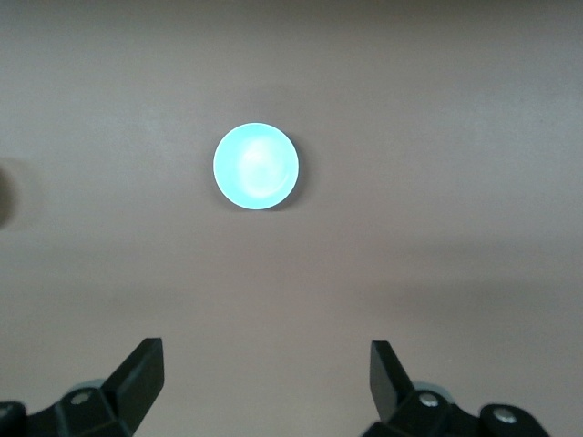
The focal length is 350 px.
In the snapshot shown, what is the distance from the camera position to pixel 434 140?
1.682 ft

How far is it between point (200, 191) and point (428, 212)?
1.137 ft

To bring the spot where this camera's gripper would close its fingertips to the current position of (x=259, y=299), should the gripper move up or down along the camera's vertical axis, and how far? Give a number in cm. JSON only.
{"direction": "down", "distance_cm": 6.7}

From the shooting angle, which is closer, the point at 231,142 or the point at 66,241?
the point at 231,142

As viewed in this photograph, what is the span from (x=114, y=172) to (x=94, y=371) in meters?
0.340

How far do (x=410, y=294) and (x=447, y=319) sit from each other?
7.0 cm

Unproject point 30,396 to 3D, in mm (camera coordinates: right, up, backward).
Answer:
(-455, -305, -604)

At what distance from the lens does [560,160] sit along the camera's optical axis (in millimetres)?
505

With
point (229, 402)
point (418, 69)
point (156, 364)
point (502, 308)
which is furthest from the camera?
point (229, 402)

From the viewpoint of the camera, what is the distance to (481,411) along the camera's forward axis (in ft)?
0.325

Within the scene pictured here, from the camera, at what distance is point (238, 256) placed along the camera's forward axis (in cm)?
55.2

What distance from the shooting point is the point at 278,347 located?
0.565 m

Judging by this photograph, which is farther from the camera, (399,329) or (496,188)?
(399,329)

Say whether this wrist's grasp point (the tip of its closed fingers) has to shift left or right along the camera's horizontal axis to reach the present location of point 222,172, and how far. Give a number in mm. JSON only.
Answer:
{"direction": "left", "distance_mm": 93}

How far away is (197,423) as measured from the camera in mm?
590

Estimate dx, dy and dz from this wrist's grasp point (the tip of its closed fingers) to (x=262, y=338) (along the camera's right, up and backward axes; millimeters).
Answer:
(-39, -130, -401)

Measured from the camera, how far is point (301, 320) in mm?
558

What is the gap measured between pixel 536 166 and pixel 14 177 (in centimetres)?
80.3

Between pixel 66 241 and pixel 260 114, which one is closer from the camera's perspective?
pixel 260 114

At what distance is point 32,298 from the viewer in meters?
0.582

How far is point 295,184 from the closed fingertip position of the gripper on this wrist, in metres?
0.387

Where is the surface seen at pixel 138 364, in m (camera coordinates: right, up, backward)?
(-0.056, -0.052, -0.126)

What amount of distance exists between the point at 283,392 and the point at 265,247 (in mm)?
244

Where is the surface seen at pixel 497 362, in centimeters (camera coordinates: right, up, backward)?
(31.8, -22.3, -54.5)

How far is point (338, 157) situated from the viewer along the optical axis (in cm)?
52.5

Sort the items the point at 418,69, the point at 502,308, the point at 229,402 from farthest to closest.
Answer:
the point at 229,402 → the point at 502,308 → the point at 418,69

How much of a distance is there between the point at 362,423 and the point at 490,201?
406 mm
